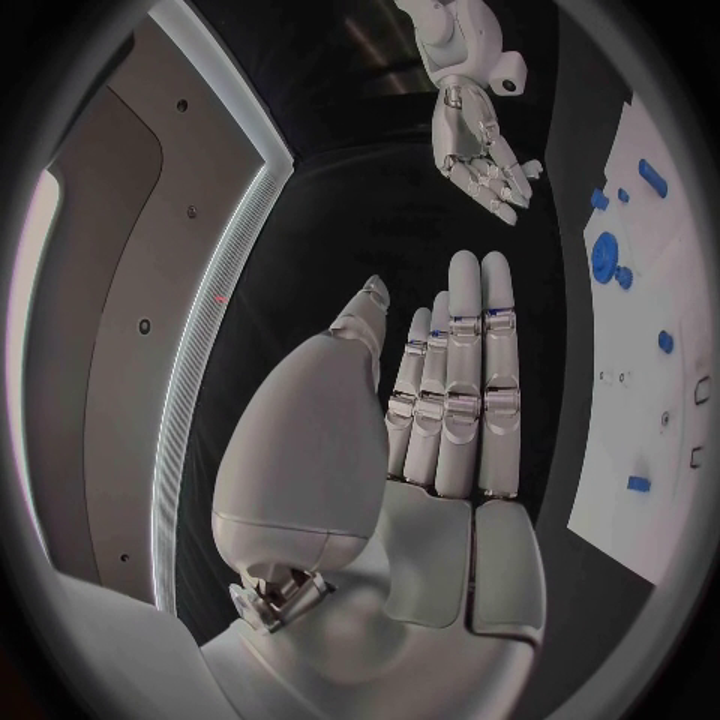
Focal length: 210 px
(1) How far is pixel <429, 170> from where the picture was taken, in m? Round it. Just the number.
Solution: 0.78
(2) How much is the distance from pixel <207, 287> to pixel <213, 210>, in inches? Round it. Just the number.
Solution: 16
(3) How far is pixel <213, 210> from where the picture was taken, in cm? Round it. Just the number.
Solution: 94
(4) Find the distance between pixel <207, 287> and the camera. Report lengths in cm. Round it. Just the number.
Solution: 100
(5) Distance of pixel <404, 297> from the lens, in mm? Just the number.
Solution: 667
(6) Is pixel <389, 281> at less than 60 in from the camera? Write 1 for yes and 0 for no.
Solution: 1
